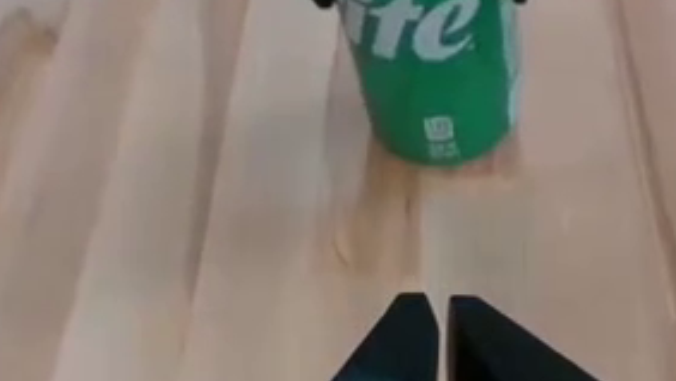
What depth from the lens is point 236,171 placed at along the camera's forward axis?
33.8 cm

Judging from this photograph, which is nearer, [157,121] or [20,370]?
[20,370]

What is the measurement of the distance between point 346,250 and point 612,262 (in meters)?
0.105

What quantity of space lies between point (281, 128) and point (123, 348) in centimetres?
11.7

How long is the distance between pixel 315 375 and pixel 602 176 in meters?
0.147

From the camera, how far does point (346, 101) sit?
0.357 metres

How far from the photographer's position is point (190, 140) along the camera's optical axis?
0.349 m

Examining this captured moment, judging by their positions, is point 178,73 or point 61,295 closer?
point 61,295

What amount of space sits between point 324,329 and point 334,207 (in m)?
0.055

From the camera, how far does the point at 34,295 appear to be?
0.308 m

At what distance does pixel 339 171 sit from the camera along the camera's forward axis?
335 mm

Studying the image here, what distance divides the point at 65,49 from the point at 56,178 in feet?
0.255

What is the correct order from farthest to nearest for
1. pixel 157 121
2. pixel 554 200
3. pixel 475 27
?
pixel 157 121
pixel 554 200
pixel 475 27

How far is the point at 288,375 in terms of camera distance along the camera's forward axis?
0.284 m

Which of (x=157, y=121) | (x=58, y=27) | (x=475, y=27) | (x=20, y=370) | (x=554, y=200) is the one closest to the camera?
(x=475, y=27)

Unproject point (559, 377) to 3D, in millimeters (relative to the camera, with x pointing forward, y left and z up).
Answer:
(77, -22, -19)

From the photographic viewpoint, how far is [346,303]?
0.981ft

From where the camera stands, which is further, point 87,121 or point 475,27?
point 87,121

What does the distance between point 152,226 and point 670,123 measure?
0.750 ft

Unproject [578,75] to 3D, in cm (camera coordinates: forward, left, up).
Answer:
(35.9, -11.3, 5.4)

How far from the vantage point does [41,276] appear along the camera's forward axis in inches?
12.32

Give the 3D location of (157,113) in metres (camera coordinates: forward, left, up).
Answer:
(0.359, 0.081, 0.035)

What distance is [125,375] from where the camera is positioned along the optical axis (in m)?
0.288
